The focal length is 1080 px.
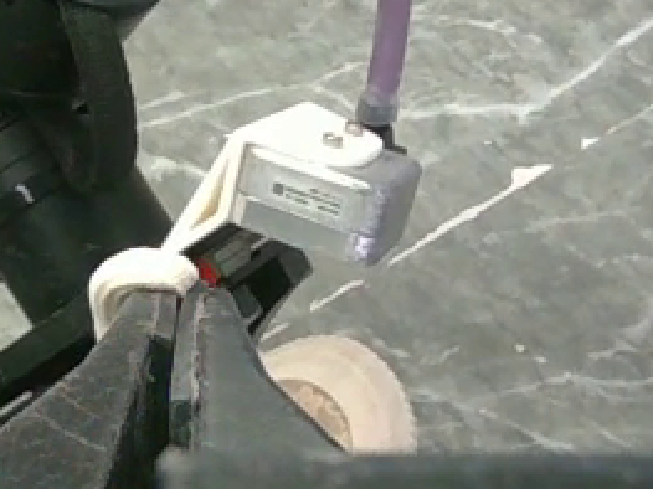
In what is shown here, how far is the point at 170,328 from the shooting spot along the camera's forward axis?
0.13 m

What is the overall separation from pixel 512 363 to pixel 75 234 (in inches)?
10.19

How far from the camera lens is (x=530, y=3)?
23.69 inches

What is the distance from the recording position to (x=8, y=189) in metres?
0.32

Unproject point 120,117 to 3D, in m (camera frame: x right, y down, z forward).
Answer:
(-0.060, -0.037, 0.308)

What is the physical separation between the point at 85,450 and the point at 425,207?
1.549ft

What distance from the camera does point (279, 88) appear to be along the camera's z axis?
23.11 inches

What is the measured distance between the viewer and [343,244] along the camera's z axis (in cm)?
30.3

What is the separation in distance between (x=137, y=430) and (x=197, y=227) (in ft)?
0.74

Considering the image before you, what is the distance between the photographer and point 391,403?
18.29 inches

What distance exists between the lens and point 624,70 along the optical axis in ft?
1.90

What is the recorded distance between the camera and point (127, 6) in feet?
0.90

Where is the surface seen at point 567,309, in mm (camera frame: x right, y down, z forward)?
(113, 30, 527)

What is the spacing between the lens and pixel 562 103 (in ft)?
1.88

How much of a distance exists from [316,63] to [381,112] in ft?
0.93

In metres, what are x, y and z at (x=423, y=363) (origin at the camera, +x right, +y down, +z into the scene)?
(0.044, 0.055, 0.519)

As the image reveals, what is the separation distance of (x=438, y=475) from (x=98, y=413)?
6.6cm
